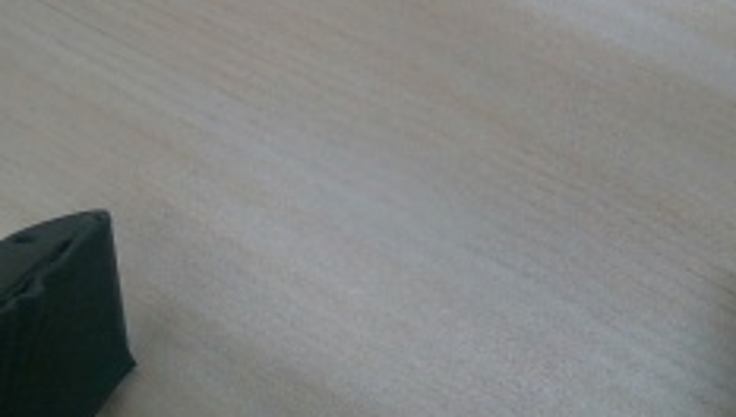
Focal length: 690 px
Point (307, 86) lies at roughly 122 mm from the camera.
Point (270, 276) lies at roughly 108 mm from the camera.
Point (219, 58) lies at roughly 125 mm from the camera.
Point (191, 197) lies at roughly 114 mm from the camera.
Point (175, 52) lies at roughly 126 mm from the camera.
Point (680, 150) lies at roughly 116 mm from the camera.
